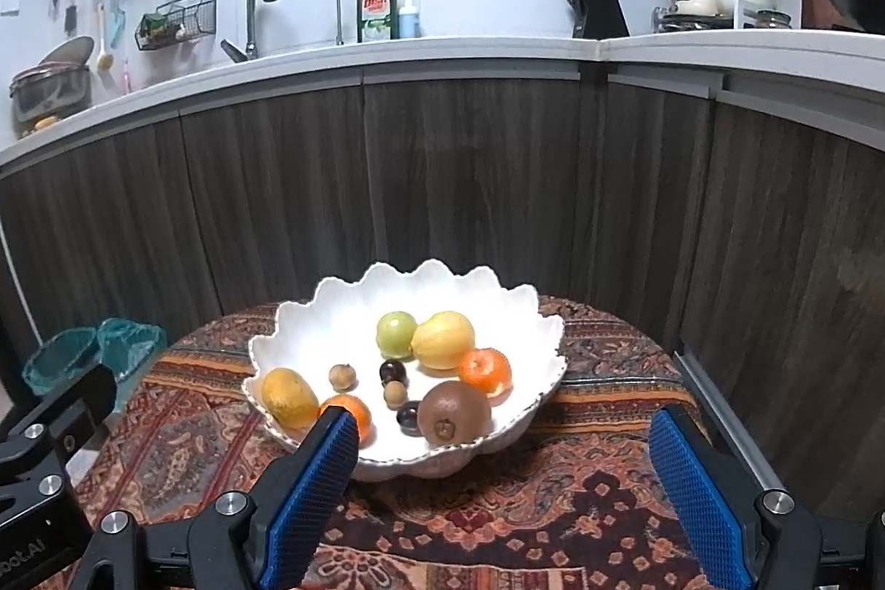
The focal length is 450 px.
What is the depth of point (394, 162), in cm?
80.8
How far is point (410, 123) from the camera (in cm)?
77.8
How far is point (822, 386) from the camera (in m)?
0.30
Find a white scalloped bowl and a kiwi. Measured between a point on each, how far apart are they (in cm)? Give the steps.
White scalloped bowl: at (319, 333), depth ~ 44.5 cm
Kiwi: at (453, 412), depth ~ 32.2 cm
Offset across the image ~ 16.2 cm
Depth offset = 44.5 - 32.2 = 12.3 cm
Straight-line distance = sqrt(offset across the image**2 + depth offset**2) = sqrt(16.2**2 + 12.3**2) = 20.3 cm
